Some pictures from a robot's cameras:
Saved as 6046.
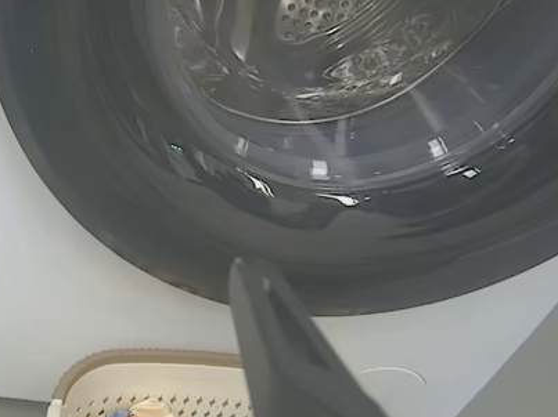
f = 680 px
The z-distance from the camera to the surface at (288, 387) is 0.08 m.
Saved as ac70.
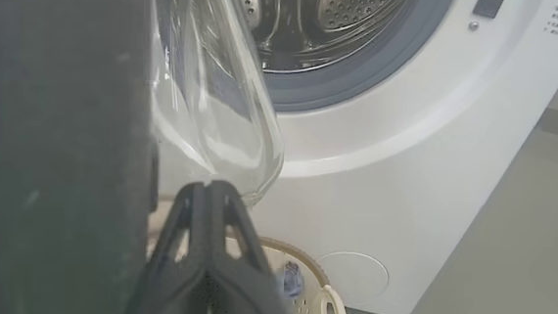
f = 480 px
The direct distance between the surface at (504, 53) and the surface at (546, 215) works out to 0.70 m.
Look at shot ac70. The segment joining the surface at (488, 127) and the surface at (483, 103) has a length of 0.03 m.
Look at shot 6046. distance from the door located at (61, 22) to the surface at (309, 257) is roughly 0.25 m
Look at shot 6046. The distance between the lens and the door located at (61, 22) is 0.36 m.
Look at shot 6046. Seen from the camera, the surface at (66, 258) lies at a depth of 0.51 m.
